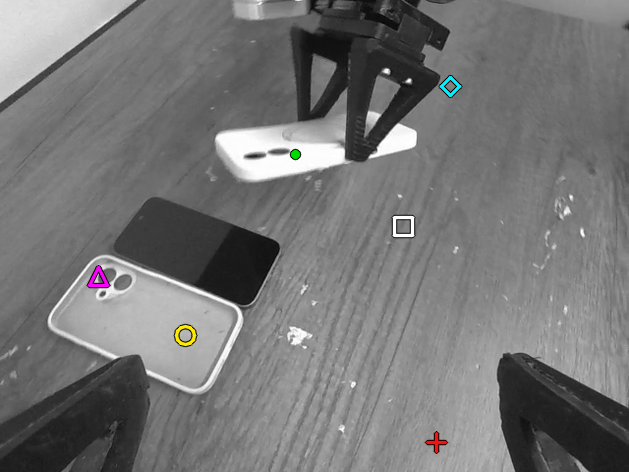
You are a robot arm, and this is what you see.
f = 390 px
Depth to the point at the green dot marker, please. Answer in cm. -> 26.6 cm
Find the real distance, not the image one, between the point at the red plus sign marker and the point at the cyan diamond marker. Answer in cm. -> 41.1 cm
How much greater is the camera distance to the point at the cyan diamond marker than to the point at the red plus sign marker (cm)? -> 20.9 cm
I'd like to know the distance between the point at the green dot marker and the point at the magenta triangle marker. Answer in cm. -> 21.9 cm
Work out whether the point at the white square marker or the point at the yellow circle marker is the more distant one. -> the point at the white square marker
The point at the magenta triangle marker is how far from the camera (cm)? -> 34.5 cm
